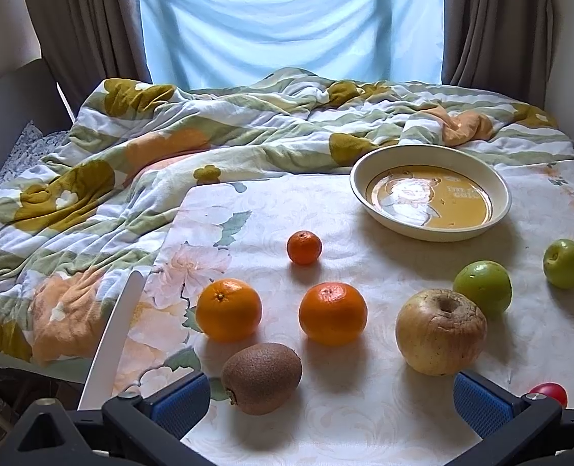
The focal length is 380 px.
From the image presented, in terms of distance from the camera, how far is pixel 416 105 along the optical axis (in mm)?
1090

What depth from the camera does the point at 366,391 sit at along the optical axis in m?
0.27

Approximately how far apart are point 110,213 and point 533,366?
94.5 centimetres

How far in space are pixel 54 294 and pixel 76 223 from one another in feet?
0.80

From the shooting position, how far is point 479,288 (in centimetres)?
29.1

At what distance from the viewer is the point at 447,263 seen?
1.212 feet

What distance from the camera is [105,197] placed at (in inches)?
37.75

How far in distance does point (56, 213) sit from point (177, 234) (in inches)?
25.15

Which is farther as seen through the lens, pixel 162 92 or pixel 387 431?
pixel 162 92

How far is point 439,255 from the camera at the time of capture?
1.244 feet

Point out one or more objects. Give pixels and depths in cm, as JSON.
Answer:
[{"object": "wrinkled apple", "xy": [441, 330], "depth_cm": 24.3}, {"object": "kiwi", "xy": [261, 377], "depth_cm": 25.9}, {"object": "small mandarin", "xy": [304, 247], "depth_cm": 38.3}]

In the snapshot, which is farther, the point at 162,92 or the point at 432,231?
the point at 162,92

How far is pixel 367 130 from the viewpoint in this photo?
1.03m

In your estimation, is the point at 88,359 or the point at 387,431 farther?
the point at 88,359

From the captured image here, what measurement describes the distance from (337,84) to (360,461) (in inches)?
49.92

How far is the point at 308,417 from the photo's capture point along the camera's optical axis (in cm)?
26.5

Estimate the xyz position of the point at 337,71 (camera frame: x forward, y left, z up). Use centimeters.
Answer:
(157.6, -20.5, 72.3)

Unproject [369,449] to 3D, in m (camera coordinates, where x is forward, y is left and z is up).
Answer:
(0.236, -0.057, -0.155)
